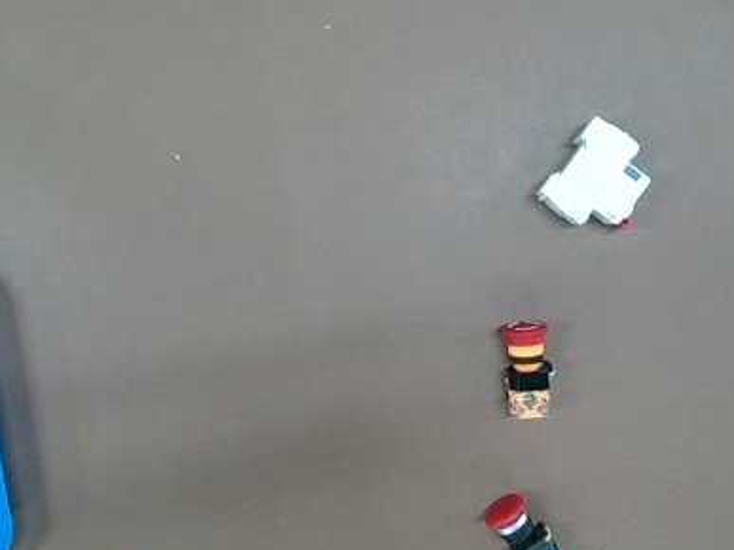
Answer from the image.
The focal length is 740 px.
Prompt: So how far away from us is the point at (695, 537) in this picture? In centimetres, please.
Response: 61.8

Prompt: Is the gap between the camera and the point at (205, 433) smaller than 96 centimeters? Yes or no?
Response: yes

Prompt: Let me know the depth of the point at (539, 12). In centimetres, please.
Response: 60.3

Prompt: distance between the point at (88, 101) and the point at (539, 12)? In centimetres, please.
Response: 38.7

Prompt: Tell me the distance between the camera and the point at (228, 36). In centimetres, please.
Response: 62.8

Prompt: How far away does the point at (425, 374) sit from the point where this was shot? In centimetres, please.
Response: 63.0

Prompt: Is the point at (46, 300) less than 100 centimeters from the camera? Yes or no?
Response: yes

